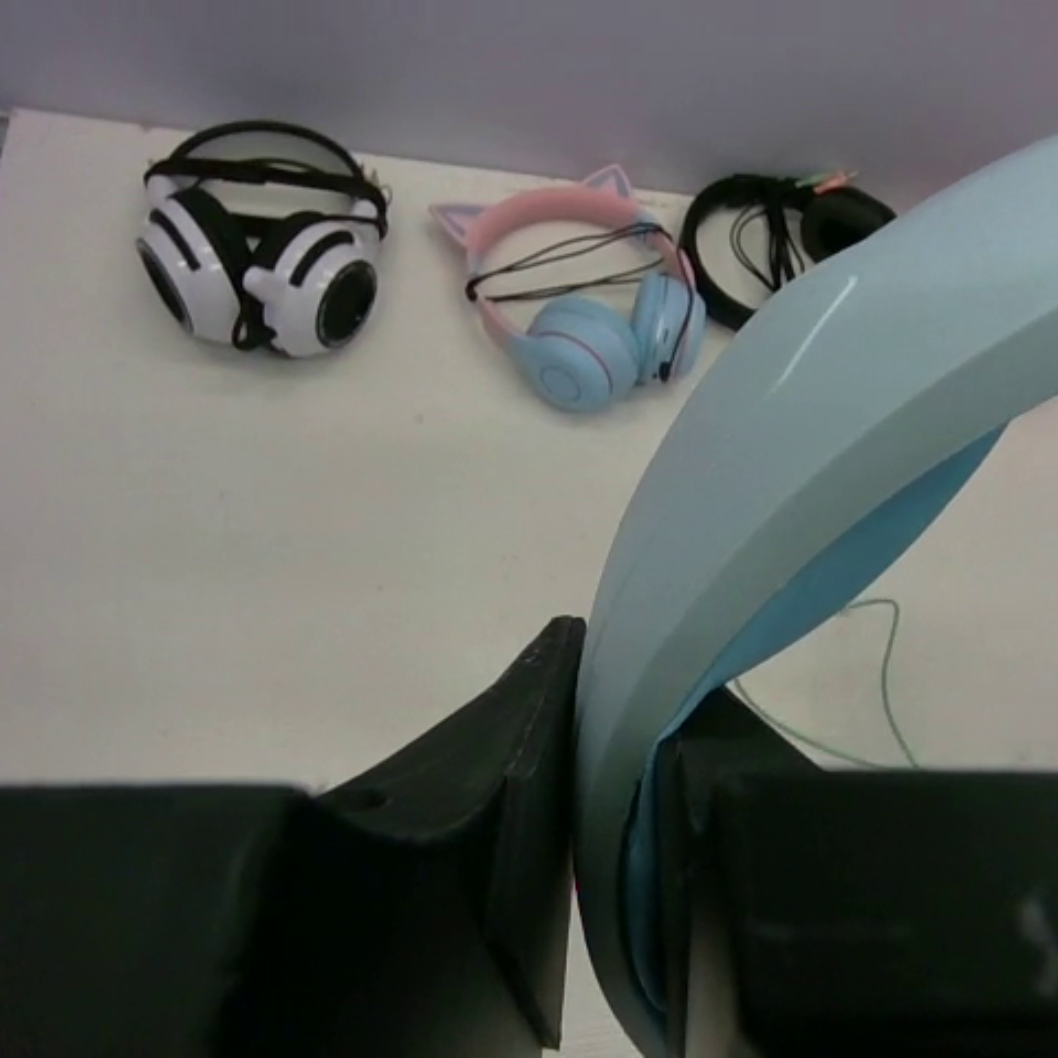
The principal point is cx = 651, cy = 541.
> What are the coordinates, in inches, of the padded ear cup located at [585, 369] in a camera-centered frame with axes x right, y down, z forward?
(-1.9, -4.7, 24.0)
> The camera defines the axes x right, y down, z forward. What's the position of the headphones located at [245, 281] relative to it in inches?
(-9.9, -6.3, 20.9)
